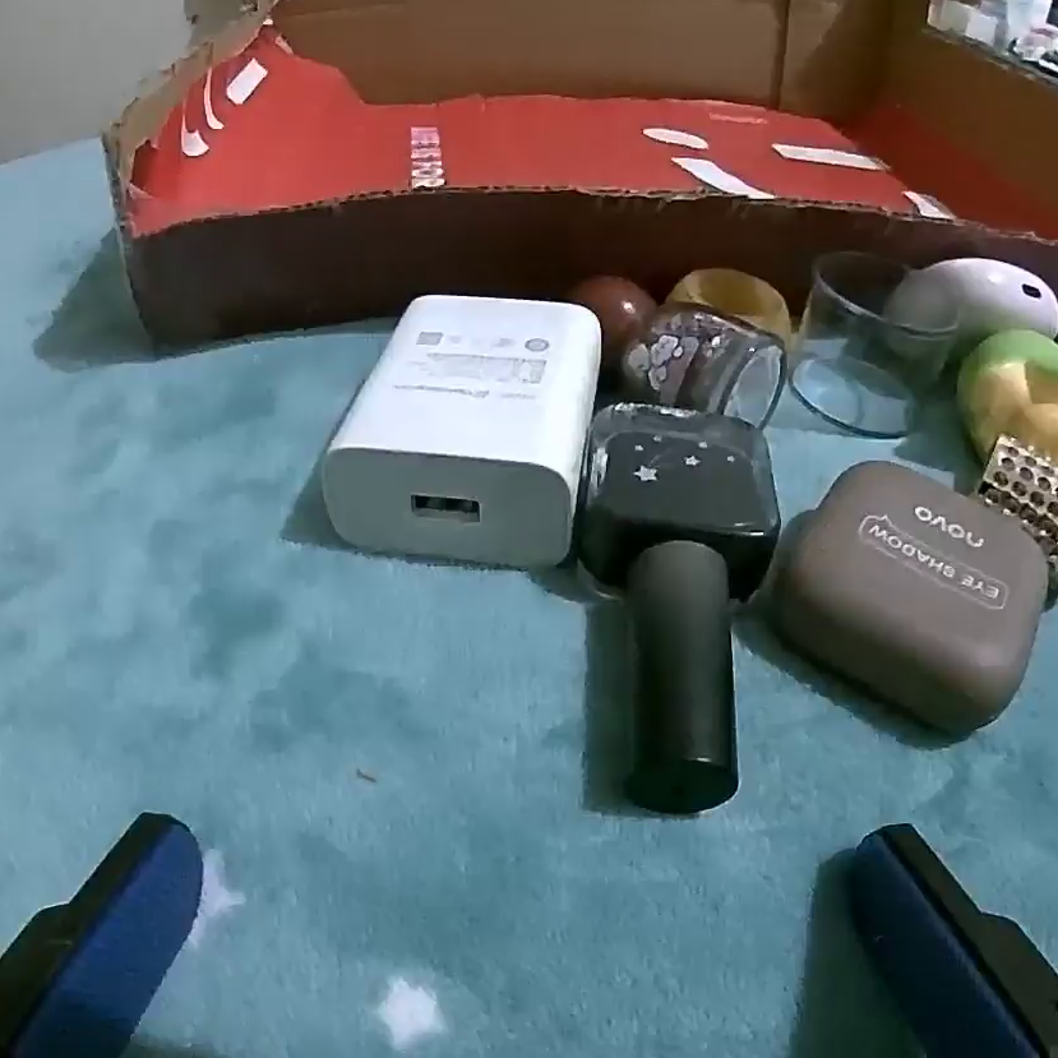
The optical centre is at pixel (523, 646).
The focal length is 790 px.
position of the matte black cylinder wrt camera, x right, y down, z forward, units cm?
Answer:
(2.3, 2.2, 10.6)
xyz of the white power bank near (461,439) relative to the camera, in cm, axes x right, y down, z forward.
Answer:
(-1.0, -2.9, 13.2)
